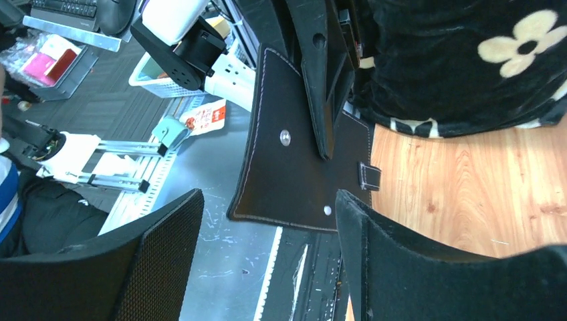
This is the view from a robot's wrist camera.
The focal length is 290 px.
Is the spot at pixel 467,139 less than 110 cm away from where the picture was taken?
yes
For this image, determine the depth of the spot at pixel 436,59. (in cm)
roughly 43.0 cm
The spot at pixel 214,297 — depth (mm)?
roughly 533 mm
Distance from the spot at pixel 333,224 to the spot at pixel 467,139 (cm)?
roughly 47.1 cm
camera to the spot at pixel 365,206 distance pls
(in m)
roughly 0.118 m
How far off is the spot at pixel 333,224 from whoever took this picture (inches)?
roughly 8.0 in
